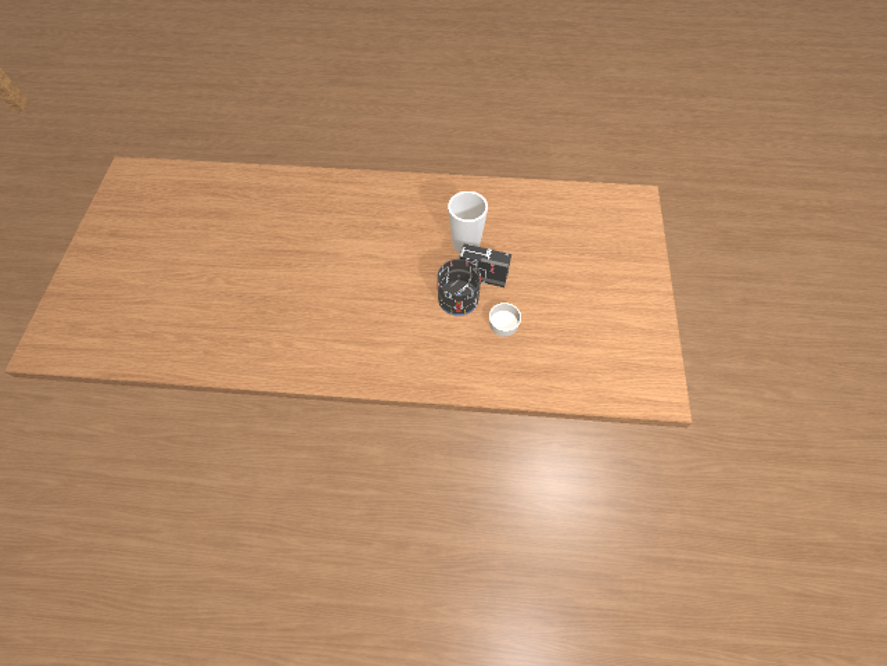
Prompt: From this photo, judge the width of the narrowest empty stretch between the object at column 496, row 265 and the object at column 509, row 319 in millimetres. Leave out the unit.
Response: 50

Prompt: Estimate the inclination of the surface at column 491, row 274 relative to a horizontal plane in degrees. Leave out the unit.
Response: 90

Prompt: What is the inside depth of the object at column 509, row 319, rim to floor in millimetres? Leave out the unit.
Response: 24

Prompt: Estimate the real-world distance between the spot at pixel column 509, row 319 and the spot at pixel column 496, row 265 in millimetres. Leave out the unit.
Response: 105

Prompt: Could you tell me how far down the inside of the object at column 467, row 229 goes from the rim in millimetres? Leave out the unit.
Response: 112

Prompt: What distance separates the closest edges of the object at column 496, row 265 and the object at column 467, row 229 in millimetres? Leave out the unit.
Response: 18

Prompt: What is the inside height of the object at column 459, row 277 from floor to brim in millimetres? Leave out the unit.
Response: 69

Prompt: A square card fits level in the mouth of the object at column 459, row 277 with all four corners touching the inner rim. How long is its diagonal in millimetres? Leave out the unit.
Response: 77

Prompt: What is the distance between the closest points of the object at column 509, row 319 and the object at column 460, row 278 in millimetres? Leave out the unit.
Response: 33

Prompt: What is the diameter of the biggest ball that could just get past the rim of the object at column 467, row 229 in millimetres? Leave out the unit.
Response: 65

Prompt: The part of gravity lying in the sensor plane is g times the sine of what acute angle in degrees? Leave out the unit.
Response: 27

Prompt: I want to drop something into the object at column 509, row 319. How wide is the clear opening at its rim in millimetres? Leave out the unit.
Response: 55

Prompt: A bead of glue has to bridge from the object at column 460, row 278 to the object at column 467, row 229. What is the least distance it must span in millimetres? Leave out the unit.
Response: 57

